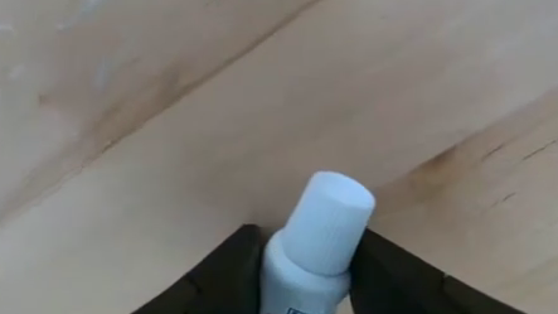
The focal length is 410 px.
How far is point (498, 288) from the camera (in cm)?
12.1
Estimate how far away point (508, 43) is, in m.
0.09
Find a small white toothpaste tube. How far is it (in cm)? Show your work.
Location: (309, 251)
Opposite edges: (260, 275), (341, 300)
Size in pixels = sqrt((341 - 260)^2 + (300 - 275)^2) = 85 px
Actual size ≈ 1.9 cm
Depth = focal length * actual size / size in pixels = 410 * 1.9 / 85 = 9.2 cm
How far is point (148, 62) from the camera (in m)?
0.09
